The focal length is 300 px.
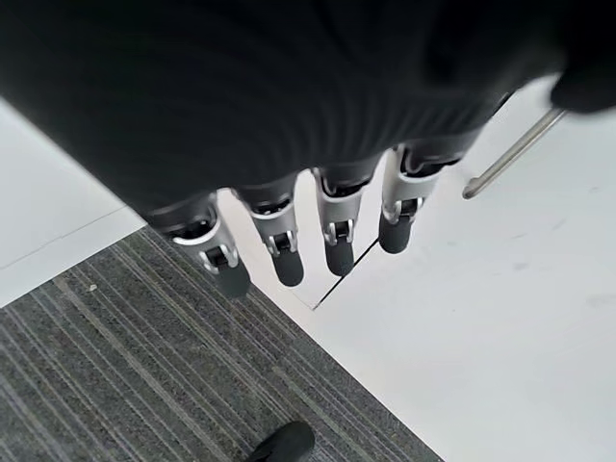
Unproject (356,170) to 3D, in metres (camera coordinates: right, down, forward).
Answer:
(0.017, -0.031, 0.122)

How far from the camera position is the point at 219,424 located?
0.577 m

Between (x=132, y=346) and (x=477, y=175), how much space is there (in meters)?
0.630

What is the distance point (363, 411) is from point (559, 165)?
1.953ft

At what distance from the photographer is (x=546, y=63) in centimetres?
6.4

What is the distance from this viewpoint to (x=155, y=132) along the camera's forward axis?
0.066 meters

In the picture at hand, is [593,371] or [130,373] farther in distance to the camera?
[130,373]

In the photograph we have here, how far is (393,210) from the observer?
0.140 meters

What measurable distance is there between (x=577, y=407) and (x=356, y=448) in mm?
398

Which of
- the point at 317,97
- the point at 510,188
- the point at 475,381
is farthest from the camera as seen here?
the point at 475,381

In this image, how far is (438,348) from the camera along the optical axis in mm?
549

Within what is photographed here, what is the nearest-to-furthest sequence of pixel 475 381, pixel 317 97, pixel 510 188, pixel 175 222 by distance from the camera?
pixel 317 97
pixel 175 222
pixel 510 188
pixel 475 381

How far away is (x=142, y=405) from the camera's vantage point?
0.546 m

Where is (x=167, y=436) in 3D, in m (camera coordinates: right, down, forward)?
(-0.265, 0.341, 0.548)

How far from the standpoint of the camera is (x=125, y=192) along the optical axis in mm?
83

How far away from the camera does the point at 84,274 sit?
0.563 metres

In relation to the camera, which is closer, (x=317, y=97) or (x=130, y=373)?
(x=317, y=97)

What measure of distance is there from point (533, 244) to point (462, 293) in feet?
0.449

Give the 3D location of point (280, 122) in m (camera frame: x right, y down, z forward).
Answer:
(-0.008, -0.028, 0.068)

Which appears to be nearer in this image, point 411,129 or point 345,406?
point 411,129

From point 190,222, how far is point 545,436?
0.644m

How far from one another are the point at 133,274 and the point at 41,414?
26.1cm

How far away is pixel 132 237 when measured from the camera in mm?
608
